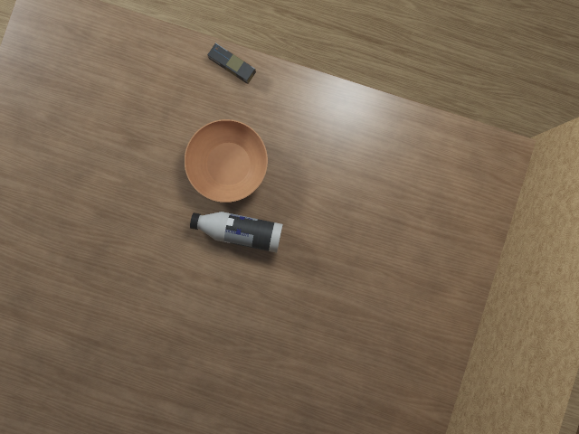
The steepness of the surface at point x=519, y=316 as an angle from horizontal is 90 deg.
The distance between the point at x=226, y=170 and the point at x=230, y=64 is 0.196 m.
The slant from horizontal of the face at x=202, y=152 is 41 deg.
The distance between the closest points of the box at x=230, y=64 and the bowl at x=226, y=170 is 0.084 m.
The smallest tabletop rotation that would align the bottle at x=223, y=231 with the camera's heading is 75 deg.
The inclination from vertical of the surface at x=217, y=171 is 90 deg.
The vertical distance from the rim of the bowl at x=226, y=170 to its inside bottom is 0.042 m.
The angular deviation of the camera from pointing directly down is 2 deg.
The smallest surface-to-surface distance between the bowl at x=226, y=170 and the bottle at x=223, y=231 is 0.020 m.
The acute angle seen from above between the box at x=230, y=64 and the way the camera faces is 53 deg.
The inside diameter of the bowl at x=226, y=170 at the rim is 0.147 m.
